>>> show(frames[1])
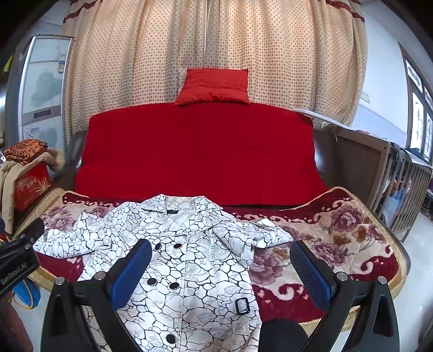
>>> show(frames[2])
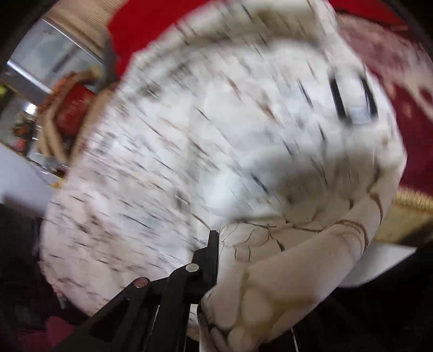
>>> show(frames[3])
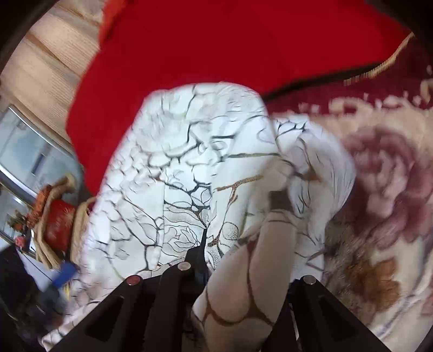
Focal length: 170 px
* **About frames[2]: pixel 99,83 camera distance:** 26.8 inches.
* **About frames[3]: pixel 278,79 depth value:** 9.1 inches.
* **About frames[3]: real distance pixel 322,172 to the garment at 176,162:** 4.6 inches.
